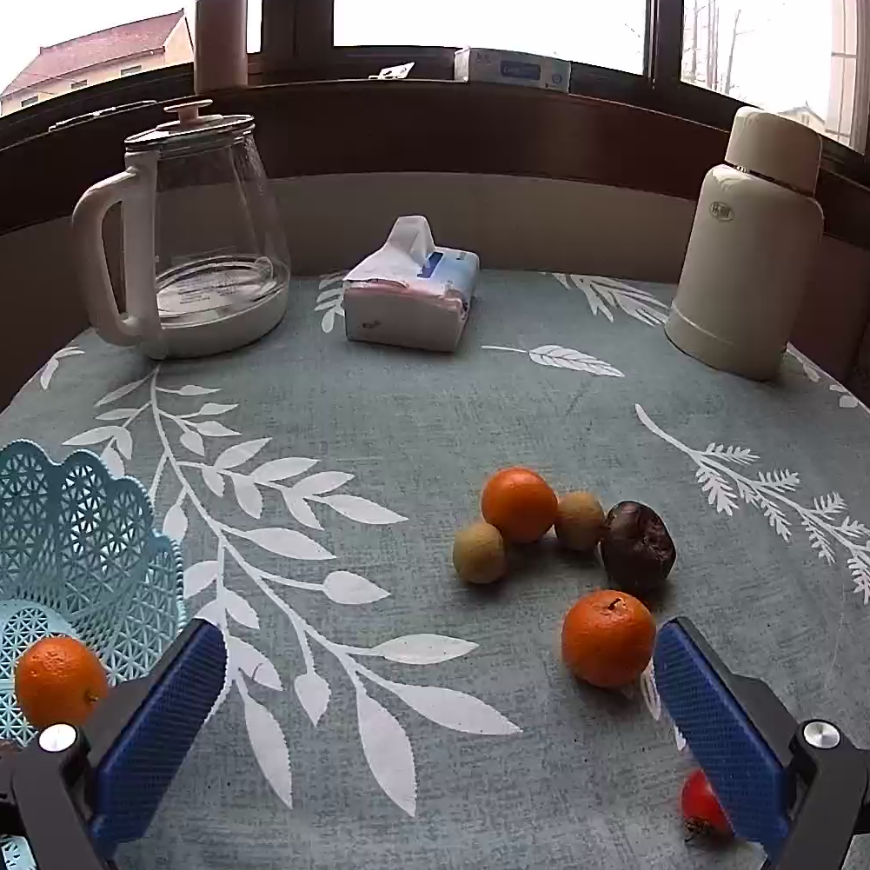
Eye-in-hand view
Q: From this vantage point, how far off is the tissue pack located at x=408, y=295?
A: 39.2 centimetres.
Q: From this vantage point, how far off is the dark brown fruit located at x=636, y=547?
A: 23.0 centimetres.
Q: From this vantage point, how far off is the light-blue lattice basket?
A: 21.5 centimetres.
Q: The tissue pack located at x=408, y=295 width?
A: 10.3 centimetres.
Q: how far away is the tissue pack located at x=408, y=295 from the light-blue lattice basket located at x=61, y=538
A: 29.3 centimetres.
